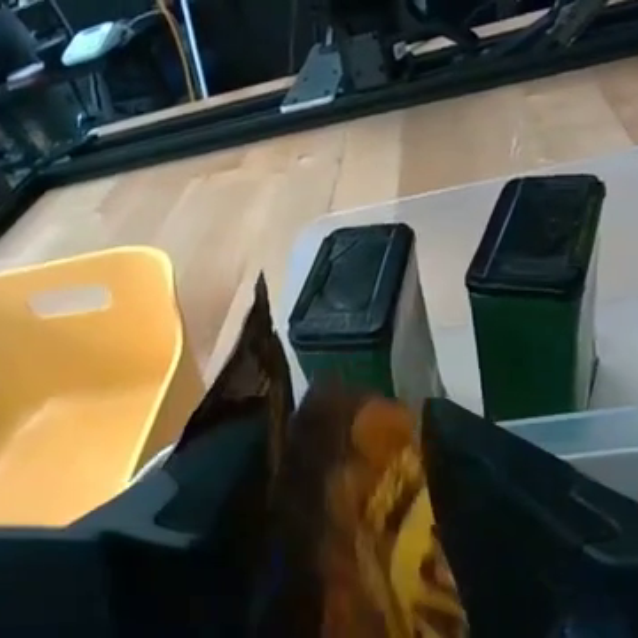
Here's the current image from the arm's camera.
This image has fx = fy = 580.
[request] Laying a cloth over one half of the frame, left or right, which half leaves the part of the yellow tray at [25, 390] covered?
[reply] Left
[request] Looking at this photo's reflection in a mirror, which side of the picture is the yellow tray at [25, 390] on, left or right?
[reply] Right
